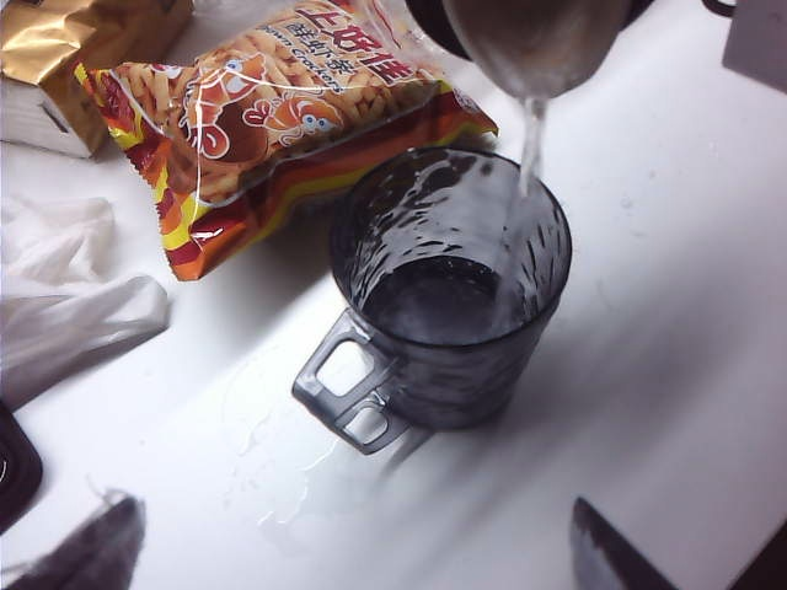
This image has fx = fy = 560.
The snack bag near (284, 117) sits 0.20 m from the gripper's fingertips.
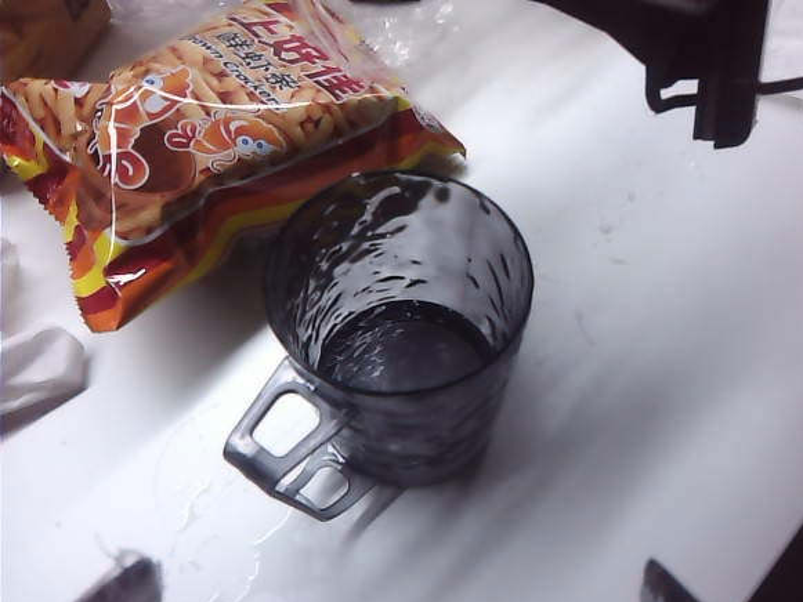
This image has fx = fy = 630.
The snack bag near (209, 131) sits 0.21 m from the gripper's fingertips.
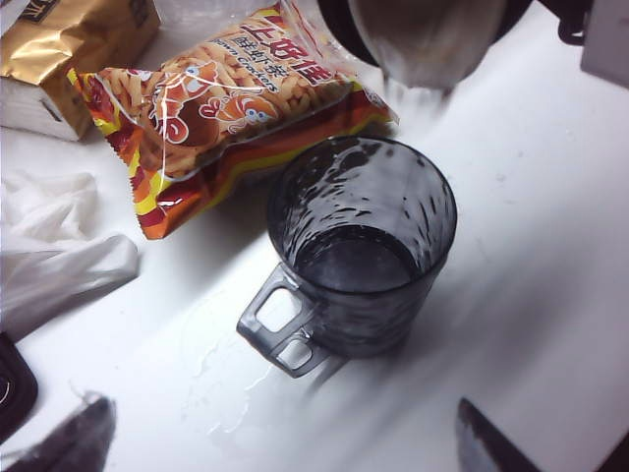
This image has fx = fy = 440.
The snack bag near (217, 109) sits 0.20 m from the gripper's fingertips.
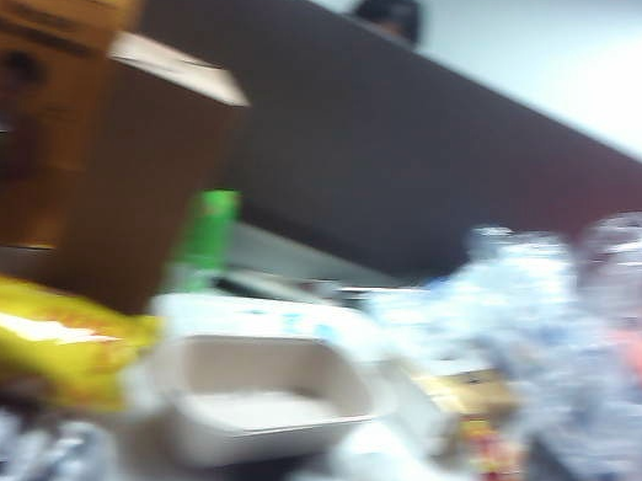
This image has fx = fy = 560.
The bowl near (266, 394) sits 0.43 m from the gripper's fingertips.
